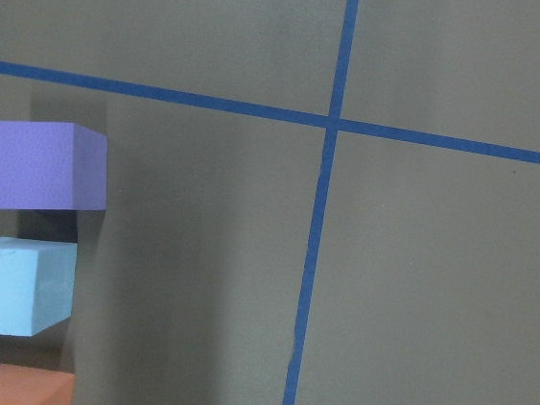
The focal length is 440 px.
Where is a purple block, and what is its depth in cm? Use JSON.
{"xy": [48, 162], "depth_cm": 30.9}
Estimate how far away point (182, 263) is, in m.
0.375
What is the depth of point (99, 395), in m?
0.370
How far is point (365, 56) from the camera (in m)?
0.385
